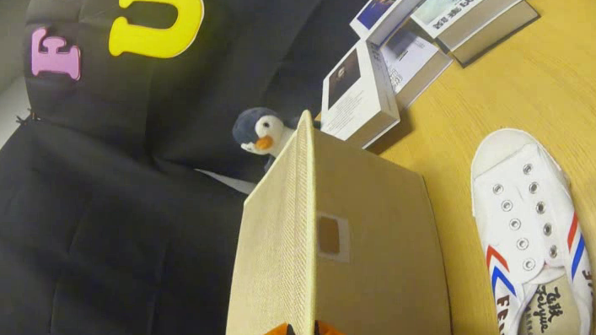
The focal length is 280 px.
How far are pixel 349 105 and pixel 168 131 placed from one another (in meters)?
0.850

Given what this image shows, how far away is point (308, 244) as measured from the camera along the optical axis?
0.556 feet

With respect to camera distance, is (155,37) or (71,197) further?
(71,197)

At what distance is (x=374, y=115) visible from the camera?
0.366m

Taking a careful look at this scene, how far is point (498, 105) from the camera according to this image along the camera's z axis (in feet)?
0.828

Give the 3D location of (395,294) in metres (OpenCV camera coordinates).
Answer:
(0.077, 0.110, 0.184)

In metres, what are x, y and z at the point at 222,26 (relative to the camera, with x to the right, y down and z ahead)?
(-0.219, -0.489, 0.700)

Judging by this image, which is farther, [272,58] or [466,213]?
[272,58]

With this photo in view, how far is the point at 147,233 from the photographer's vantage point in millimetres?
904

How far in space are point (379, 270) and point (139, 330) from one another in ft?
2.964

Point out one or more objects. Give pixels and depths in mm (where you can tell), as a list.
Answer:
- box [386,280]: 188 mm
- small penguin plush [260,132]: 540 mm
- wooden table [547,94]

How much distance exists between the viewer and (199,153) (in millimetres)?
1165

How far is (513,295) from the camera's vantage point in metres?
0.129

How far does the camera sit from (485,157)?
0.203 meters

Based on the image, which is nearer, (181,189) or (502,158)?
(502,158)

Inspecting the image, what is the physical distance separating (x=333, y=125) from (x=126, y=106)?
873 millimetres

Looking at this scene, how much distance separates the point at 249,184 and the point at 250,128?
2.752ft

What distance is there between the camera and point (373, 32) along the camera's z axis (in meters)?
0.403
